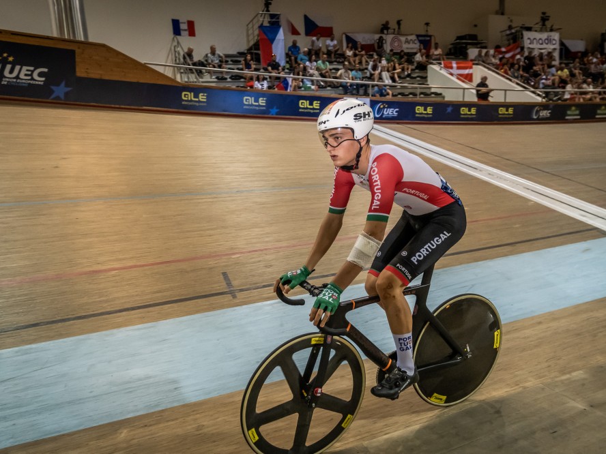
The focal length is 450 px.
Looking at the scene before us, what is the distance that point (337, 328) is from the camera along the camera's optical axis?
1702 millimetres

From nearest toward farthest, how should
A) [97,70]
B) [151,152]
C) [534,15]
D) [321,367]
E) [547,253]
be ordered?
[321,367] → [547,253] → [151,152] → [97,70] → [534,15]

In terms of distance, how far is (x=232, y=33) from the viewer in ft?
50.2

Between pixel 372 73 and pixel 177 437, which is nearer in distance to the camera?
pixel 177 437

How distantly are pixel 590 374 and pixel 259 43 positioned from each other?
13790 millimetres

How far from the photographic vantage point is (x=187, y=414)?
6.73ft

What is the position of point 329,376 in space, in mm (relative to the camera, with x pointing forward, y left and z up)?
(1775, -102, -585)

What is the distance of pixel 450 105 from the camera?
12.3 m

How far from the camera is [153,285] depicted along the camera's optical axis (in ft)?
10.4

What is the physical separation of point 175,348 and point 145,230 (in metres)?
1.80

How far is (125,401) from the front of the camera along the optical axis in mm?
2111

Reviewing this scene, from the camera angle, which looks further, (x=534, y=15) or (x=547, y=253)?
(x=534, y=15)

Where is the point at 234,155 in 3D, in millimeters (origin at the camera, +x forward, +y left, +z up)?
(6750, 1023, 1072)

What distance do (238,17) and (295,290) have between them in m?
14.4

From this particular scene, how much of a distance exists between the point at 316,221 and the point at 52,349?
2.70 metres

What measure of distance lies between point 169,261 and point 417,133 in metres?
7.92

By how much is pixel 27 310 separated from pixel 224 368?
1.36 m

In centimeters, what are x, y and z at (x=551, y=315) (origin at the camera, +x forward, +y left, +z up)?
(302, -164, -59)

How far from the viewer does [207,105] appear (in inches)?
370

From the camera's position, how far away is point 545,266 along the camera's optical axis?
150 inches

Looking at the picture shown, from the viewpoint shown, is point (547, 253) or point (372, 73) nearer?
point (547, 253)

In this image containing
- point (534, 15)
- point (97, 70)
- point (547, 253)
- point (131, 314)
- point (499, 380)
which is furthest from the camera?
point (534, 15)

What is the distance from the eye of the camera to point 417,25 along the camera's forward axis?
1893 centimetres
